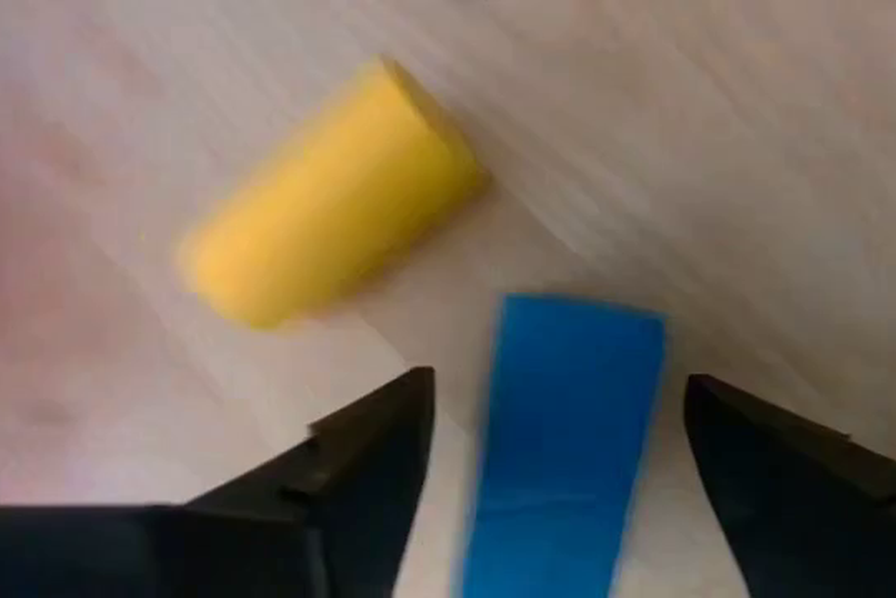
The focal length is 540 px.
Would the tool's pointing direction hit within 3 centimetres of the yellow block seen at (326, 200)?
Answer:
No
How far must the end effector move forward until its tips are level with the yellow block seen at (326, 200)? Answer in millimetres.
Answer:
11 millimetres along the approach axis.
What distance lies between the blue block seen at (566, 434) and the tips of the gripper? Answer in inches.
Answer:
Estimated at 0.6 inches.
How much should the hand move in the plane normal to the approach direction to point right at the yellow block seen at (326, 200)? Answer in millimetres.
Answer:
Shift 49 millimetres left and 38 millimetres up.
